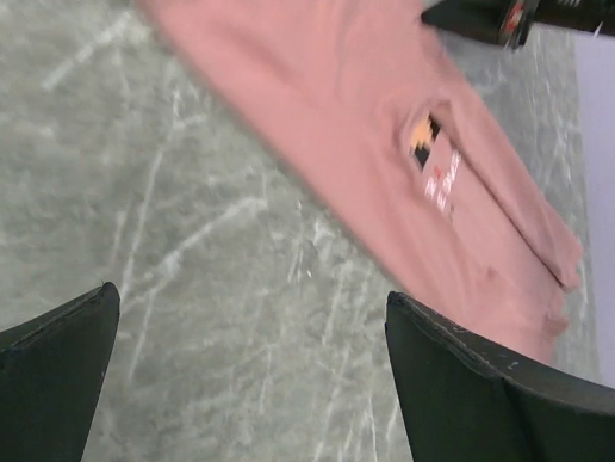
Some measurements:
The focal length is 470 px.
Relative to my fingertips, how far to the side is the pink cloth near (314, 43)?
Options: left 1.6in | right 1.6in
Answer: right 1.6in
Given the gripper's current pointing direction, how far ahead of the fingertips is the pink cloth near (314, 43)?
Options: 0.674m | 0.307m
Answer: 0.307m
